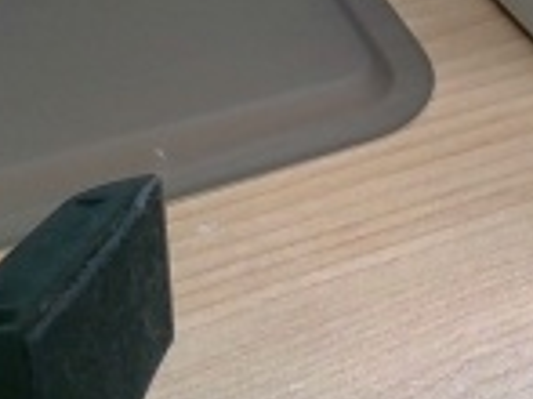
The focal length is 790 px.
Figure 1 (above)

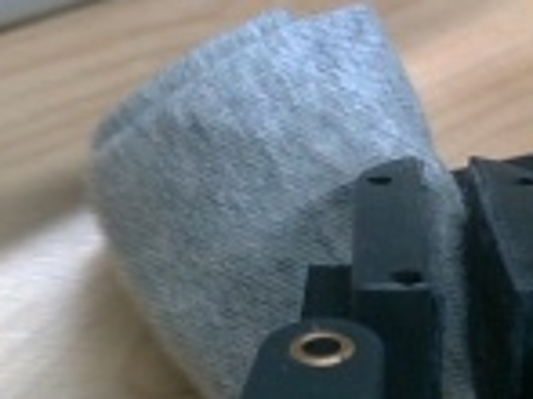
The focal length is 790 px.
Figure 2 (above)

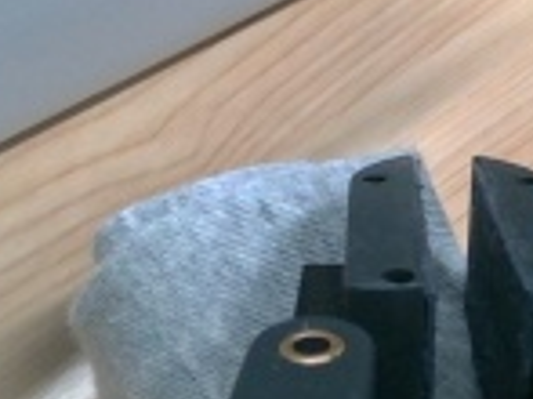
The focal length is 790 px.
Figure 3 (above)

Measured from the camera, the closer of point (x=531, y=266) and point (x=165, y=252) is point (x=531, y=266).
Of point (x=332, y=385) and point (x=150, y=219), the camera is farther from point (x=150, y=219).
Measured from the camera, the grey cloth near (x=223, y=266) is 9.6 cm away.
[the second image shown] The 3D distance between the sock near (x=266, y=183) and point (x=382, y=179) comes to 1.4 cm.
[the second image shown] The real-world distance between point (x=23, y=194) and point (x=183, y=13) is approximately 6.0 cm.
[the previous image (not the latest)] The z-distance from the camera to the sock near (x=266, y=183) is 9.5 cm.
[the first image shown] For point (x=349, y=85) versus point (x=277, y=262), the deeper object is point (x=349, y=85).
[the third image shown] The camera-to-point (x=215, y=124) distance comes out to 16.5 cm.
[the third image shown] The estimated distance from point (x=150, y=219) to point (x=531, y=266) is 4.5 cm.
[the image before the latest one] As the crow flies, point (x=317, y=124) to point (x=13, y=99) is 8.4 cm.
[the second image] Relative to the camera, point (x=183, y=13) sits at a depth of 18.3 cm.
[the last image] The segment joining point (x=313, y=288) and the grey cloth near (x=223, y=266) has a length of 1.4 cm.
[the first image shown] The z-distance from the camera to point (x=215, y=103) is 20.0 cm.
